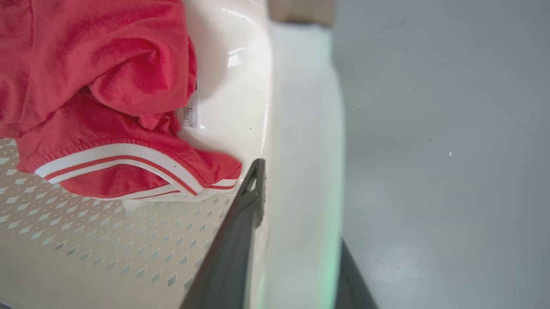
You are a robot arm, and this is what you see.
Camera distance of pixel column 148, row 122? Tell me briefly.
Approximately 7.0 inches.
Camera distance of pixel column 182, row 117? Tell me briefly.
Approximately 8.6 inches.
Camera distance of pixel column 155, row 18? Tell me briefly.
Approximately 5.8 inches.
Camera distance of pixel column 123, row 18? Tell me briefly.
Approximately 5.6 inches.
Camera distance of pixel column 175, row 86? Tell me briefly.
Approximately 6.3 inches.
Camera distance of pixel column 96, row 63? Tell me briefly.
Approximately 5.5 inches.
